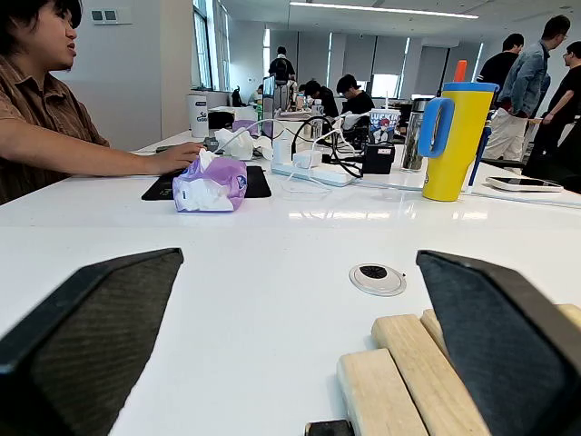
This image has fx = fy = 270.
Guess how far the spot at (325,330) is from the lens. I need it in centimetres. approx. 23.4 centimetres
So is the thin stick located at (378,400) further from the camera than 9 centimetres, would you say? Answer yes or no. yes
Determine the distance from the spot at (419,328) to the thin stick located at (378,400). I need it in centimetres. approx. 7.1 centimetres
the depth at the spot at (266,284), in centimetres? approx. 28.8 centimetres
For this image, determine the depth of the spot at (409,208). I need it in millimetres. approx. 513 millimetres
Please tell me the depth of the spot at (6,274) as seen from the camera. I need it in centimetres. approx. 28.6 centimetres
